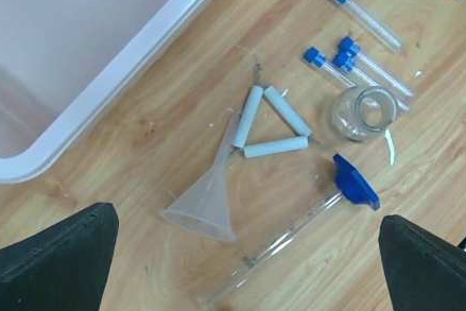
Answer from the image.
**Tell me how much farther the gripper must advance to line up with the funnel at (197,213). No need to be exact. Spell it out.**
twelve centimetres

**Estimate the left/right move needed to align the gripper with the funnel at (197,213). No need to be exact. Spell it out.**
left: four centimetres

